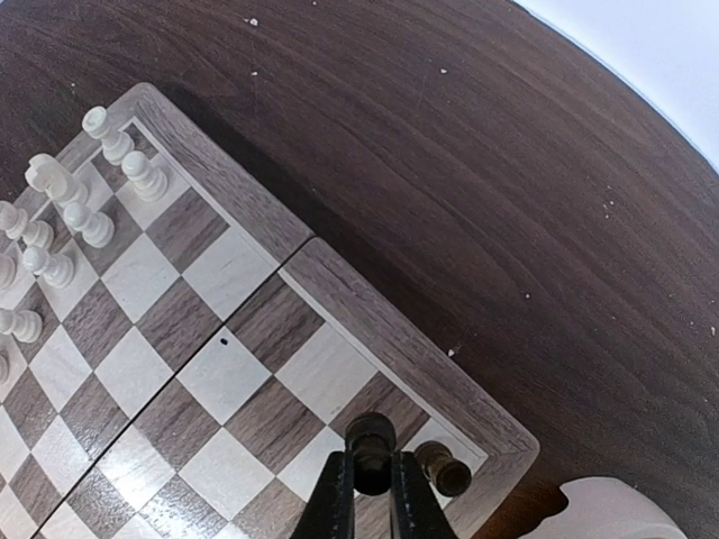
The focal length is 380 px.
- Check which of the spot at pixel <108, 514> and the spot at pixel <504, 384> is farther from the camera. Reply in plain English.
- The farther one is the spot at pixel <504, 384>.
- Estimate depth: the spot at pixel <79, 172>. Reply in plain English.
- It's 6 in away.
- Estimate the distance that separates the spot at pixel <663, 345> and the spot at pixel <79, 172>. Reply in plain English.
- The distance is about 14 in.
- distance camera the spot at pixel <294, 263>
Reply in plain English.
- It's roughly 6 in from the lens.
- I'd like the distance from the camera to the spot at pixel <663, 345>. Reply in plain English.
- About 8 in.
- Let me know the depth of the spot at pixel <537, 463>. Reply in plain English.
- Close to 7 in.
